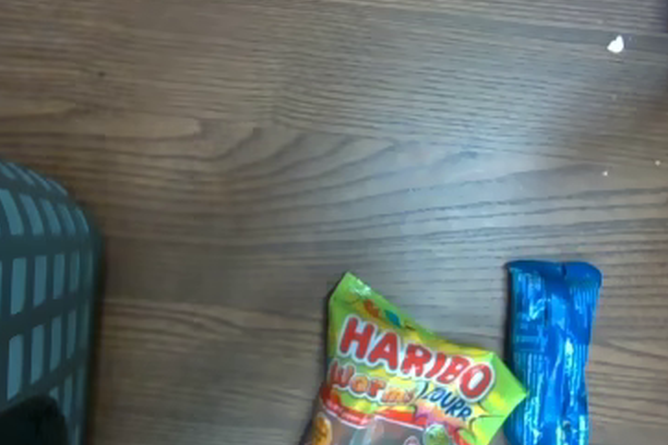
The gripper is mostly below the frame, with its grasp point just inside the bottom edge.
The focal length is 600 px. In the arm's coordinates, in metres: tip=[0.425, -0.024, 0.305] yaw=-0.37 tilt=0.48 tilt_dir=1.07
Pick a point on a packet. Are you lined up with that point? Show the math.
Packet: at (417, 396)
Going straight down, the gripper lands at: (339, 278)
Offset right in the picture ≈ 0.050 m
Offset up in the picture ≈ -0.071 m
Picture right, in the arm's axes = (cos(yaw), sin(yaw)) = (cos(-0.37), sin(-0.37)) = (0.932, -0.362)
Picture up, in the arm's axes = (-sin(yaw), cos(yaw)) = (0.362, 0.932)
Move = offset right × picture right + offset up × picture up = 0.050 × (0.932, -0.362) + (-0.071) × (0.362, 0.932) = (0.021, -0.084) m
Goal = tip + move = (0.425, -0.024) + (0.021, -0.084) = (0.446, -0.108) m
Distance to move = √(0.021² + (-0.084)²) = 0.087 m
Lined up (within 0.02 m)? 0.087 ≥ 0.02, so no
